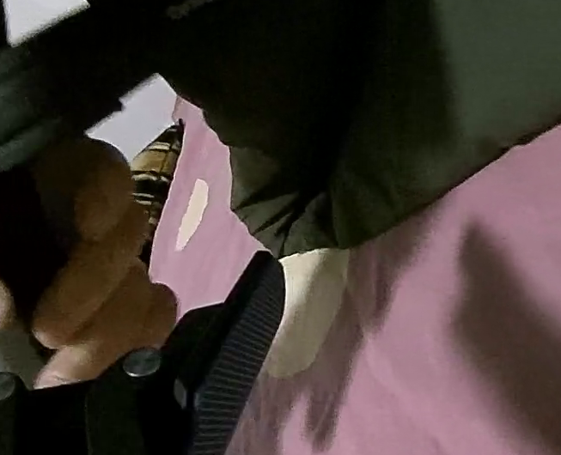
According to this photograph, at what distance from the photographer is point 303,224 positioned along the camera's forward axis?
0.851 feet

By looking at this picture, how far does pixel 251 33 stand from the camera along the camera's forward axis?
0.599ft

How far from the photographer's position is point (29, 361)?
5.57 inches

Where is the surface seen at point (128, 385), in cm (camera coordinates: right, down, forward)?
(-2.6, 2.6, 8.3)

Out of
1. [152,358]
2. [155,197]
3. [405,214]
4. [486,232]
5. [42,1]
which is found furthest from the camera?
[42,1]

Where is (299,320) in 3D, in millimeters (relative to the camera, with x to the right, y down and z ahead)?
(9, 53, 298)

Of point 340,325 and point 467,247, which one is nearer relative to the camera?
point 467,247

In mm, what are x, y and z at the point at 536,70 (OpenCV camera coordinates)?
(72, -44, 133)

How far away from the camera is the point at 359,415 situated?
215mm

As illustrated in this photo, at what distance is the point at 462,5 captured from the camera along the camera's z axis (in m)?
0.15

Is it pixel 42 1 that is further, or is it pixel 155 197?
pixel 42 1

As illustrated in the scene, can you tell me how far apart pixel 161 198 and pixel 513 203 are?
0.83 metres

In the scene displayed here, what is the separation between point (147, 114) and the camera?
1.38 metres

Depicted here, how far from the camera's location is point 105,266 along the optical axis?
0.465ft

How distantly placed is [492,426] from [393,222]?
101mm

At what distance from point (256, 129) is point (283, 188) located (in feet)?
0.14

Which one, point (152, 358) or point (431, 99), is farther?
point (431, 99)

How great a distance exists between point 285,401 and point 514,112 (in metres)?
0.21

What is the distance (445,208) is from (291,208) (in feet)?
0.27

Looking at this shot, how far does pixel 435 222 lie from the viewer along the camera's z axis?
0.661 feet

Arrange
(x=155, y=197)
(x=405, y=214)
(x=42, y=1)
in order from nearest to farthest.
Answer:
(x=405, y=214)
(x=155, y=197)
(x=42, y=1)

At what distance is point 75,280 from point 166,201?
2.575 ft

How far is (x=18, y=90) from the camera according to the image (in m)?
0.09
